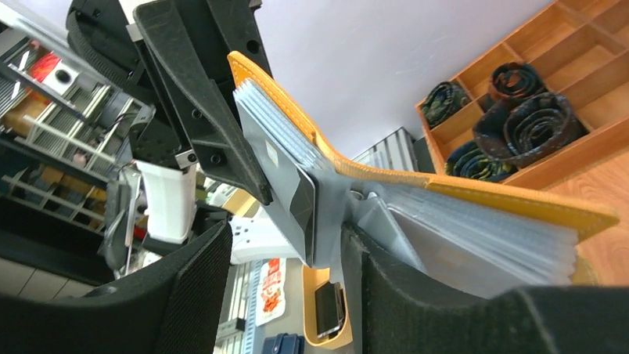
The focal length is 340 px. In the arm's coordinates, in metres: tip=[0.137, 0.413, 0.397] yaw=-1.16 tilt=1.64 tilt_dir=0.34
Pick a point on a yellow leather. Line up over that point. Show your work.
Yellow leather: at (567, 211)
Where the gripper would land: (306, 241)
Error right in the image ≈ 0.091 m
Error up in the image ≈ -0.028 m (measured parallel to the ground, though from here the point appears above the landing spot)
Image right, in the arm's axes = (cos(yaw), sin(yaw)) = (cos(-1.16), sin(-1.16)) = (0.399, -0.917)
Image up, in the arm's axes = (-sin(yaw), cos(yaw)) = (0.917, 0.399)
Move = error right * image right + error up * image up = 0.091 * (0.399, -0.917) + (-0.028) * (0.917, 0.399) = (0.011, -0.095) m
Goal = tip + move = (0.137, 0.413) + (0.011, -0.095) = (0.148, 0.318) m
Distance to move = sqrt(0.011^2 + (-0.095)^2) = 0.096 m
Lined up already (within 0.02 m)? 0.096 >= 0.02, so no
